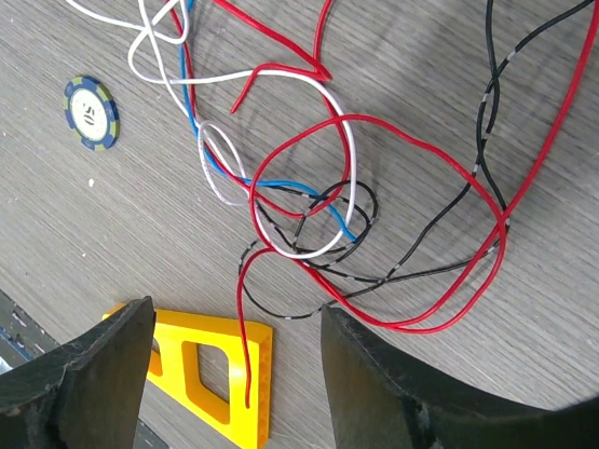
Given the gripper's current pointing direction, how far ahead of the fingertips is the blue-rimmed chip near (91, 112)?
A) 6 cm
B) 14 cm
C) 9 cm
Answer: B
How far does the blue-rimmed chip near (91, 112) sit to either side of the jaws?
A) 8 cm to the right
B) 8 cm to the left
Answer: B
